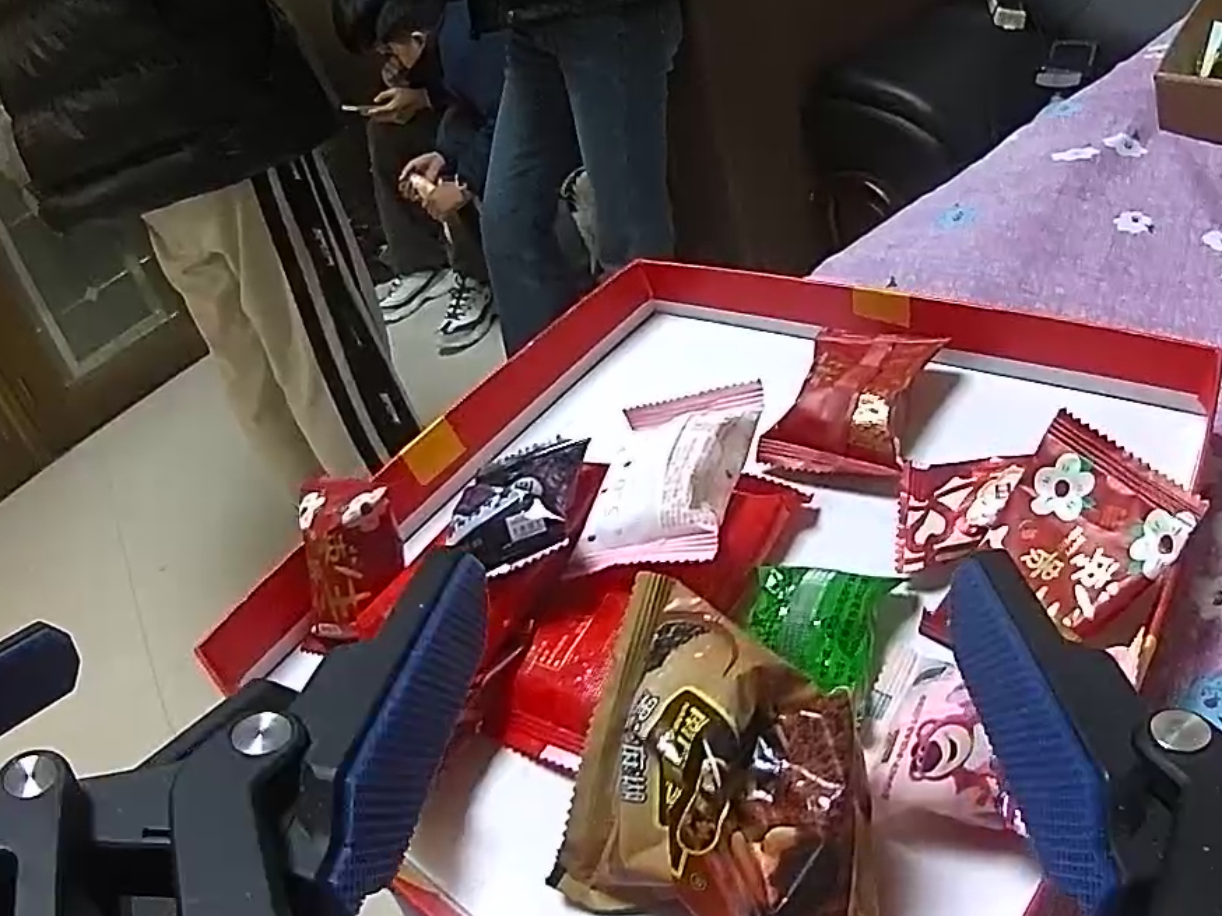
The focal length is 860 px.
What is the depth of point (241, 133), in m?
0.947
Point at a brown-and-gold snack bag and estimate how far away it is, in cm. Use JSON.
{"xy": [733, 785], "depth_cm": 15.3}
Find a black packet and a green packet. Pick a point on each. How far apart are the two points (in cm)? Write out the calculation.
Black packet: pixel (525, 499), depth ≈ 24.1 cm
Green packet: pixel (824, 618), depth ≈ 21.4 cm
Gap across the image ≈ 8.7 cm
Depth gap = 24.1 - 21.4 = 2.7 cm
Total distance = √(gap across the image² + depth gap²) = √(8.7² + 2.7²) = 9.1 cm
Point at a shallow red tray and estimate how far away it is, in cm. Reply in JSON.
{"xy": [1064, 365], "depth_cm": 29.3}
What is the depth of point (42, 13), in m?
0.769
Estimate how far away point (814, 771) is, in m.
0.150
